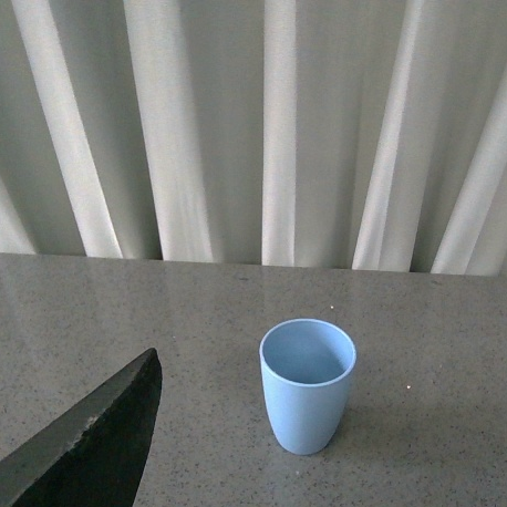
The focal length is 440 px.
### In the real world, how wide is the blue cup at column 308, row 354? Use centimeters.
My estimate is 6.7 centimeters.

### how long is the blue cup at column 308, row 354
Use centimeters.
It's about 11.9 centimeters long.

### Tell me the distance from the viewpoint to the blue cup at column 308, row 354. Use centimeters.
It's 40.9 centimeters away.

